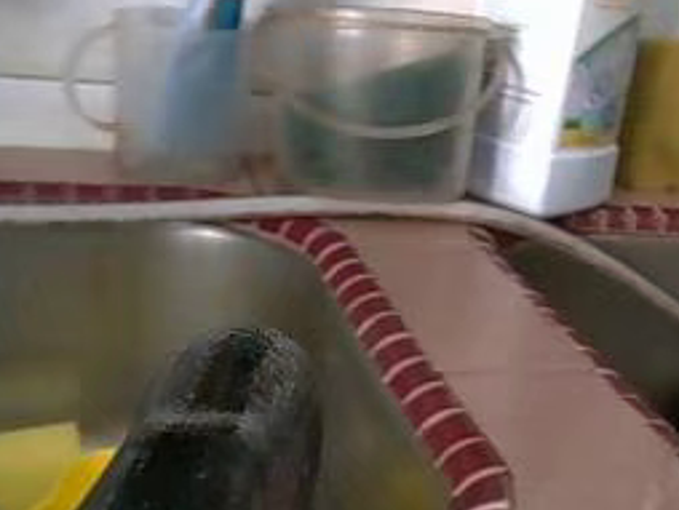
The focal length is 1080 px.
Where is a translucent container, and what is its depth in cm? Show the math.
Location: (378, 92)
Opposite edges: (274, 99), (479, 109)
Size in pixels = sqrt((479 - 274)^2 + (109 - 99)^2) = 205 px
Real size: about 9.9 cm
Distance from the camera = focal length * real size / size in pixels = 1080 * 9.9 / 205 = 52.2 cm
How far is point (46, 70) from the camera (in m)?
0.551
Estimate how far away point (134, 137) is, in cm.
52.4
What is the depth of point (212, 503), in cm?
7.0
